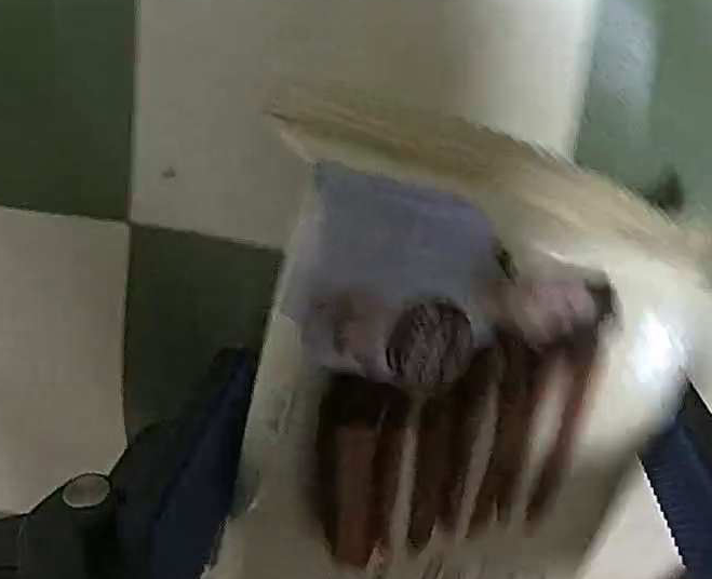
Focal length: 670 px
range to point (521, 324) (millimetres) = 82
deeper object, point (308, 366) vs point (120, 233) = point (120, 233)
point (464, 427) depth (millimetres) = 86
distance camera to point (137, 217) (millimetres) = 114
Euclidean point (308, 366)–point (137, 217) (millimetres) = 48
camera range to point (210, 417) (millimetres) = 91
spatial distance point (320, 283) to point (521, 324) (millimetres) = 26
